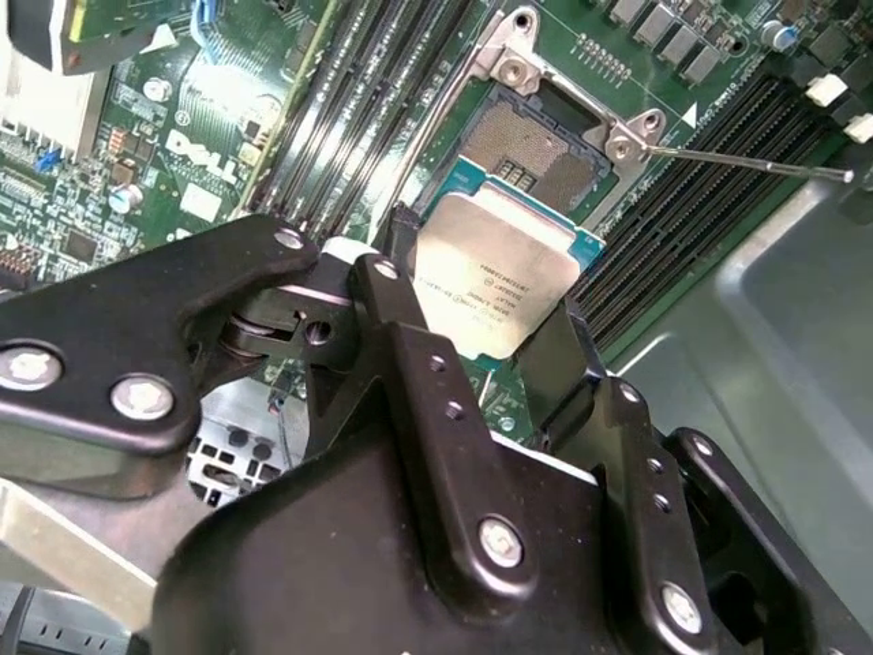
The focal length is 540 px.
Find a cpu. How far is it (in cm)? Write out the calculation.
Location: (498, 273)
Edges: (420, 229), (552, 308)
Apparent span = √((552 − 420)² + (308 − 229)²) = 154 px
Physical span ≈ 4.3 cm
Distance = focal length × physical span ÷ apparent span = 540 × 4.3 ÷ 154 = 15.1 cm
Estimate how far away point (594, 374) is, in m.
0.13
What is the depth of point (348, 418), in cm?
9.3
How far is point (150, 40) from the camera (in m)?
0.15
